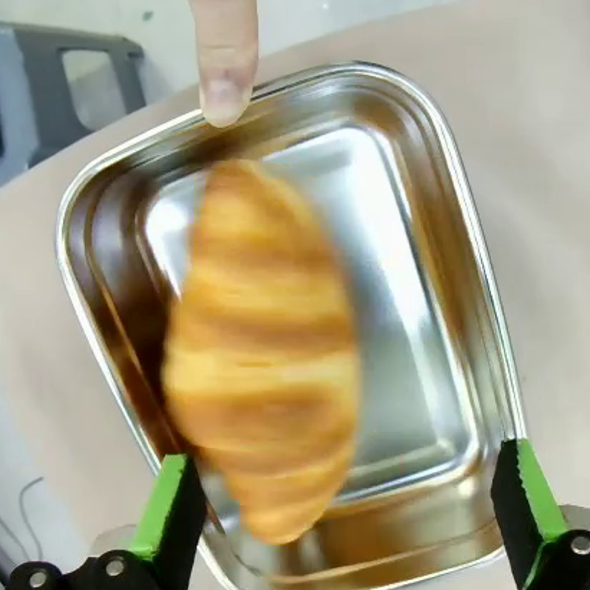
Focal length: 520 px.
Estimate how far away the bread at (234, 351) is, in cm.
16.9
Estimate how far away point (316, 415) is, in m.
0.164
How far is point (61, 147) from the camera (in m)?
0.684
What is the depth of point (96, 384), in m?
0.231
